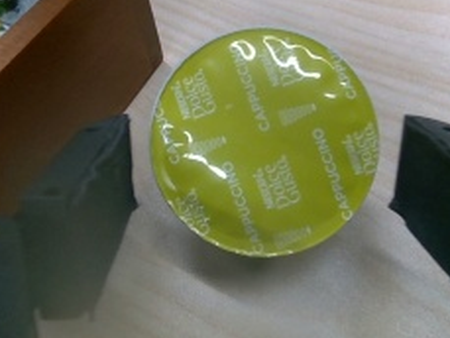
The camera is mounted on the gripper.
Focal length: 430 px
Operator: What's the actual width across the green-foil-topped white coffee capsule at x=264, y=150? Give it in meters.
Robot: Probably around 0.047 m.
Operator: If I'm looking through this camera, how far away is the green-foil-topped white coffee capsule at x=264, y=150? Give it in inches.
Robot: 3.4 in.
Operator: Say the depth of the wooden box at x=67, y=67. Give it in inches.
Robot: I'd estimate 4.3 in.
